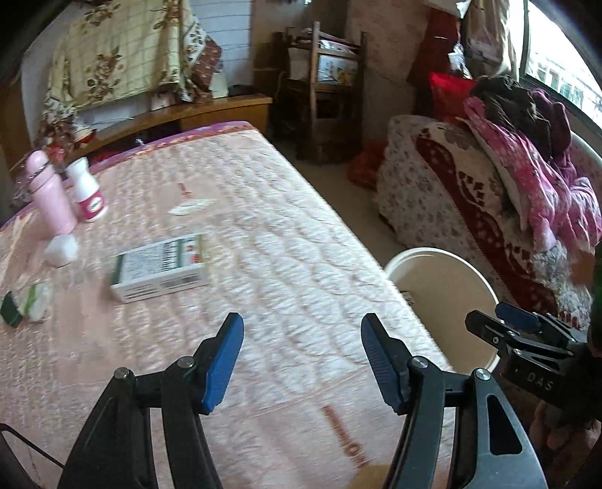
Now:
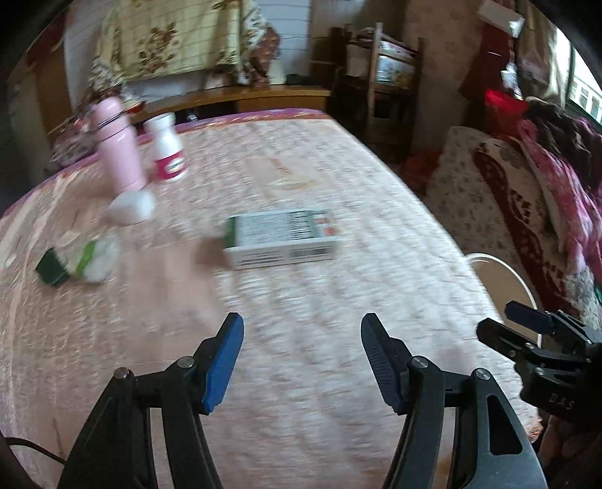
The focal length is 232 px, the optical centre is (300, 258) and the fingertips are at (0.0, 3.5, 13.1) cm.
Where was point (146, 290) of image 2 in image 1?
[69, 325]
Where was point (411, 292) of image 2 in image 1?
[291, 313]
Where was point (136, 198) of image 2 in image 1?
[63, 241]
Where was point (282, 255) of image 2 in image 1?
[156, 287]
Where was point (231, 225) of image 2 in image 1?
[118, 263]
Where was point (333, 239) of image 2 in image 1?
[197, 265]
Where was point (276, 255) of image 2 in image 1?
[151, 287]
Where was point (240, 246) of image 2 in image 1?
[121, 283]
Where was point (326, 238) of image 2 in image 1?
[190, 266]
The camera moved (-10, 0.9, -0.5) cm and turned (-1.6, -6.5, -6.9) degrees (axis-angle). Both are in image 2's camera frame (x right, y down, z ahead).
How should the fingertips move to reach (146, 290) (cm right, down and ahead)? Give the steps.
Same point in image 1: (69, 325)
Lens distortion: too large to triangulate
Estimated depth ≈ 19.1 cm
Right of the camera ≈ -15.3 cm
Down from the camera ≈ 3.2 cm
Offset = (right, down, depth) − fingertips = (-15.3, 3.2, 19.1) − (0.0, 3.5, 13.1) = (-15.3, -0.3, 6.0) cm
Between the fingers? no
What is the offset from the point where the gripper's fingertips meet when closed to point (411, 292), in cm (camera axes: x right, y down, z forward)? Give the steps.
Same point in image 1: (291, 313)
Lens distortion: too large to triangulate
Estimated depth ≈ 20.9 cm
Right of the camera ≈ 11.0 cm
Down from the camera ≈ 3.4 cm
Offset = (right, down, depth) − fingertips = (11.0, 3.4, 20.9) − (0.0, 3.5, 13.1) = (11.0, -0.1, 7.8) cm
Between the fingers? no
